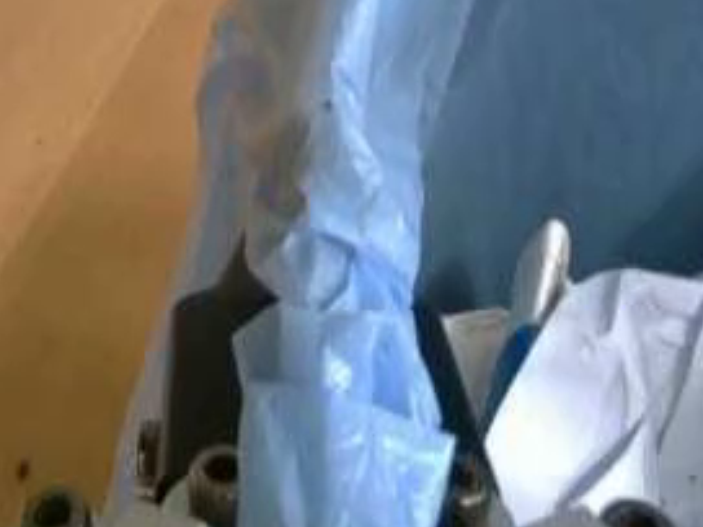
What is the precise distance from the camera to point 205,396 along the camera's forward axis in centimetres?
11.0

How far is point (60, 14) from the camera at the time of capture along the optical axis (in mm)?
517

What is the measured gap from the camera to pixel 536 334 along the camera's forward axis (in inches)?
7.63

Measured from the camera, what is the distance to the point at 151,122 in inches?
19.75

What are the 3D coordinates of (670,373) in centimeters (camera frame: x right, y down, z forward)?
(7.0, 1.9, 20.1)

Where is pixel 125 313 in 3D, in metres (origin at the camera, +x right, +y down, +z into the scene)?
(-0.126, 0.021, 0.453)

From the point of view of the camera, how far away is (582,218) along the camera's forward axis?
0.22 m

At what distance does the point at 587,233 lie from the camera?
0.745 ft

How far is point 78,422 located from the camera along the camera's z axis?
0.42 metres

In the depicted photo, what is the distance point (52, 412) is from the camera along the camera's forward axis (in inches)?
16.57

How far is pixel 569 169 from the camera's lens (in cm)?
21.8

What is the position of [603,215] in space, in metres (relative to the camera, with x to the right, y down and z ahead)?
(0.063, -0.009, 0.225)
